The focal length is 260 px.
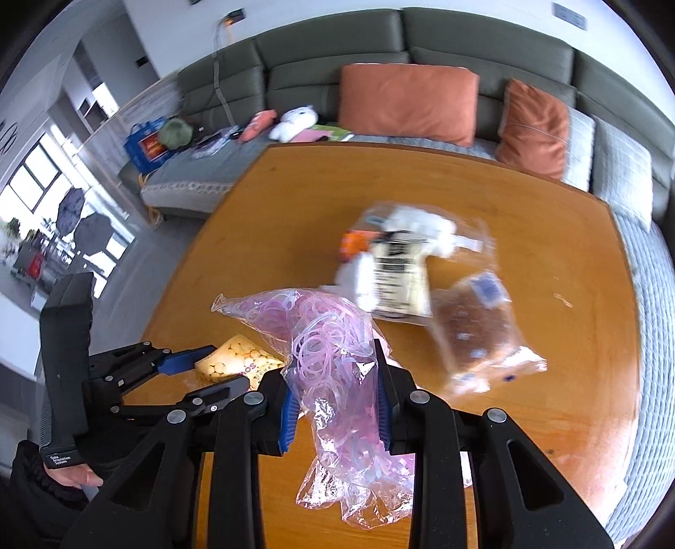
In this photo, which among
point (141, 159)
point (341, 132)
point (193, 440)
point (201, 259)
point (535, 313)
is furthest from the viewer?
point (141, 159)

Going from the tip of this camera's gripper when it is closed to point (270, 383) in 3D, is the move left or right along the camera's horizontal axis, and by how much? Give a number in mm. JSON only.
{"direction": "left", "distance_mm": 26}

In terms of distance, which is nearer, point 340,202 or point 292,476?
point 292,476

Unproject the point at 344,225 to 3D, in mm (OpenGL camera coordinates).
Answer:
(9, 82, -347)

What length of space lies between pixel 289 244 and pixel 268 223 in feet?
0.207

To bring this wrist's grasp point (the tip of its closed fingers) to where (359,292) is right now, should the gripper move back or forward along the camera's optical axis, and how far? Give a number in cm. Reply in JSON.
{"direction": "forward", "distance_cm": 9.6}

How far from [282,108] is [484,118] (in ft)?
3.111

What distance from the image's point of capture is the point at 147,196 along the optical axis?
1.227 m

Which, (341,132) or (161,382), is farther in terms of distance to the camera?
(341,132)

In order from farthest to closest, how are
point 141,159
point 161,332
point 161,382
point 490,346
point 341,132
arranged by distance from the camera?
point 141,159, point 341,132, point 161,332, point 161,382, point 490,346

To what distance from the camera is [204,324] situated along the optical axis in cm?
31.3

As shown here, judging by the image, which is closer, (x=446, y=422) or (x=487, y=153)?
(x=446, y=422)

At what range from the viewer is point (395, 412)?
73mm

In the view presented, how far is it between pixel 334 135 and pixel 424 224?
0.833m

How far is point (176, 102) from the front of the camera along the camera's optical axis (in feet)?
4.361

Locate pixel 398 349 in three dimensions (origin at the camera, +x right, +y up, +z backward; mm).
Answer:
(63, -65, -255)

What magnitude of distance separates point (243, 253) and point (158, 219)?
172.8 cm

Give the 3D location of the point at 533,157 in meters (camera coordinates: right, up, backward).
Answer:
(0.672, 0.438, -0.615)

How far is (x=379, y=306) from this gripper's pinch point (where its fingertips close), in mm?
117

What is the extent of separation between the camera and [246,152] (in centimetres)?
102.3

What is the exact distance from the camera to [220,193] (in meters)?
0.934

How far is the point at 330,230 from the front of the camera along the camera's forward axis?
1.138ft

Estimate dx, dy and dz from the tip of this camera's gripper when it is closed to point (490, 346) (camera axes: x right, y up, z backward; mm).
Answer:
(130, -15, -61)

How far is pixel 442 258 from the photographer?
0.288 m

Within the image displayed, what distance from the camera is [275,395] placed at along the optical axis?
0.083 metres

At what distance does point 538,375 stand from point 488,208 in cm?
23.6

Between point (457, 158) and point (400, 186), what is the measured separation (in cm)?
13.5
